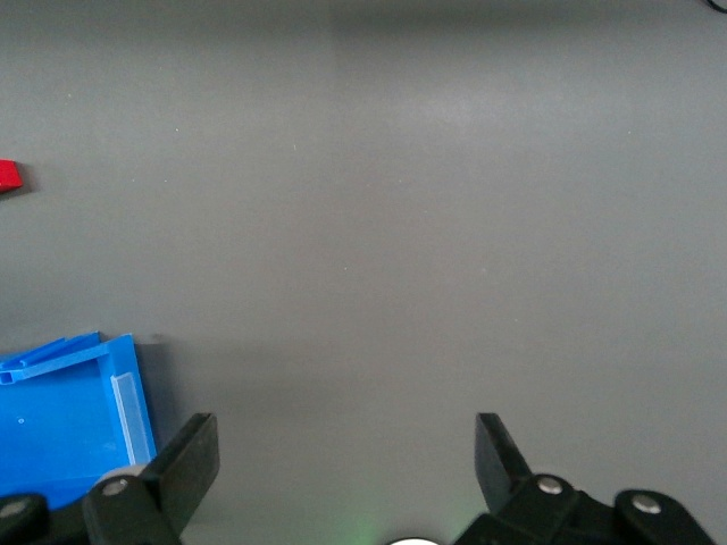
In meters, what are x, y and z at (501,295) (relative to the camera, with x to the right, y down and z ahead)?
(0.187, 0.030, 0.609)

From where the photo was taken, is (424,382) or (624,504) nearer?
(624,504)

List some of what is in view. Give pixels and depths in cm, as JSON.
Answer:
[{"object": "red cube", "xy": [8, 175], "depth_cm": 57.4}]

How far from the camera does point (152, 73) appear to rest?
22.44 inches

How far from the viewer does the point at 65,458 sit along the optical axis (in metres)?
0.643

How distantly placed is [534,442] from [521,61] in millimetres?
528

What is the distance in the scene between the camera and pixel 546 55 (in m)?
0.560

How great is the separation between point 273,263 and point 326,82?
25.0cm

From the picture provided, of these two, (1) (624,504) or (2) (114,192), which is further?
(2) (114,192)

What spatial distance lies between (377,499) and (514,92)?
607 millimetres

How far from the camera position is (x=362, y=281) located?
609 mm

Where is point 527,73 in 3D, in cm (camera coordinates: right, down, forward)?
(20.8, -26.0, 56.4)

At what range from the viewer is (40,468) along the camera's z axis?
0.646 meters

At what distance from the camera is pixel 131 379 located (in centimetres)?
59.6

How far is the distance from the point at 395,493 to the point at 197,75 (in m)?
0.651

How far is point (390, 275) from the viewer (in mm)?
607

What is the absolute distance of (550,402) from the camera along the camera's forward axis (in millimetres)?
631

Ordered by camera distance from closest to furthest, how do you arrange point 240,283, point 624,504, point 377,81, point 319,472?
point 624,504
point 377,81
point 240,283
point 319,472
